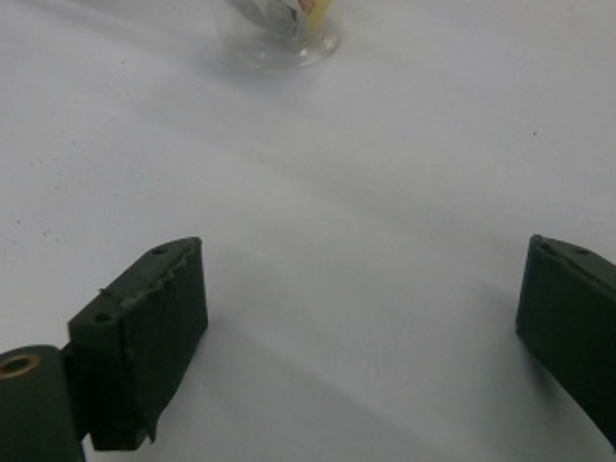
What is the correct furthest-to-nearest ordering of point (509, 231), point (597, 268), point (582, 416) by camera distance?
point (509, 231)
point (582, 416)
point (597, 268)

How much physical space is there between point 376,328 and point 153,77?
0.407 feet

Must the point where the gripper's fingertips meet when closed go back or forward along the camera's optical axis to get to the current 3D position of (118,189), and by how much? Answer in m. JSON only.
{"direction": "forward", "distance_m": 0.018}

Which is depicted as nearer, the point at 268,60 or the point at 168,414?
the point at 168,414

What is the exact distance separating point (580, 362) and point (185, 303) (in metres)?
0.071

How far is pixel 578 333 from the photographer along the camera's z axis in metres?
0.069

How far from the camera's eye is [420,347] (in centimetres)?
10.0

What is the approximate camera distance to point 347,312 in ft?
0.347

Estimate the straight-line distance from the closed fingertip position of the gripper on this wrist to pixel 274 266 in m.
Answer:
0.022

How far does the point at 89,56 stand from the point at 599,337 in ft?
0.620

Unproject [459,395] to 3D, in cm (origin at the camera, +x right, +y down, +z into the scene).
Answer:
(3.4, 3.7, 9.4)

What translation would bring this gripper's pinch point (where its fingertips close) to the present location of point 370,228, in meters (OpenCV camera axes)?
(0.005, -0.007, 0.007)

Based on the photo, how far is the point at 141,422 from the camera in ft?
0.213

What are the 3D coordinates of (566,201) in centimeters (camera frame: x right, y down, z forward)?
(7.7, -0.9, 12.1)

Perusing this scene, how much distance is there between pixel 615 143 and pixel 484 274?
0.071 metres

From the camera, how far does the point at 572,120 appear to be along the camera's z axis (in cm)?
13.9

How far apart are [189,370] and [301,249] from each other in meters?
0.042

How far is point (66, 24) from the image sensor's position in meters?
0.182

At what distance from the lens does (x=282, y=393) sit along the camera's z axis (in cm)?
9.6

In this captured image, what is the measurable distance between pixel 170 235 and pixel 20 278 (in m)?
0.041

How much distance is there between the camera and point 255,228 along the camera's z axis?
12.0cm

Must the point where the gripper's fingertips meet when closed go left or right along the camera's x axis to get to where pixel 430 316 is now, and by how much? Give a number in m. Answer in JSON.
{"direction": "right", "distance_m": 0.018}

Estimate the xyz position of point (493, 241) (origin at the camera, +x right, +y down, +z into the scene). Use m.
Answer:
(0.052, 0.003, 0.115)

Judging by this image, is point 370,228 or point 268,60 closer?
point 370,228

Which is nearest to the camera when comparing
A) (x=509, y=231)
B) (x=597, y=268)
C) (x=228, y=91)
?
(x=597, y=268)

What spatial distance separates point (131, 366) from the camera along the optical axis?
62 millimetres

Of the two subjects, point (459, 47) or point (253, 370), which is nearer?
point (253, 370)
